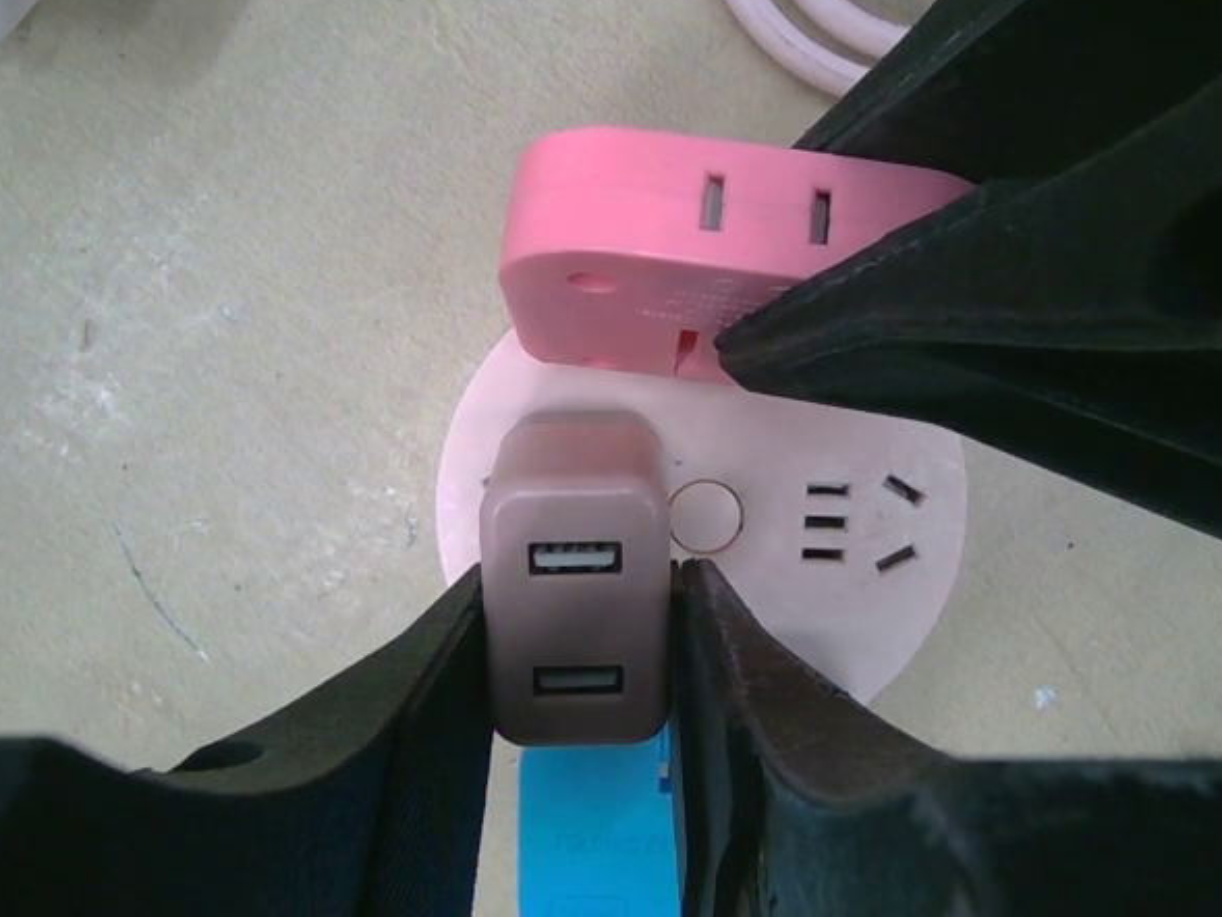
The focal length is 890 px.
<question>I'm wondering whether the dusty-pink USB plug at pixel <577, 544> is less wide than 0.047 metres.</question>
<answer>Yes.</answer>
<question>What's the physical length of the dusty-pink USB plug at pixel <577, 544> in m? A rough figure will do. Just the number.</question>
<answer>0.05</answer>
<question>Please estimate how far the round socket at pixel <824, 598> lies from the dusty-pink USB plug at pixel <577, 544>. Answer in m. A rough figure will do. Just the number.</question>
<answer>0.07</answer>
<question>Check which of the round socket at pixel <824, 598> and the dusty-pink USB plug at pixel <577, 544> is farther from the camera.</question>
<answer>round socket</answer>
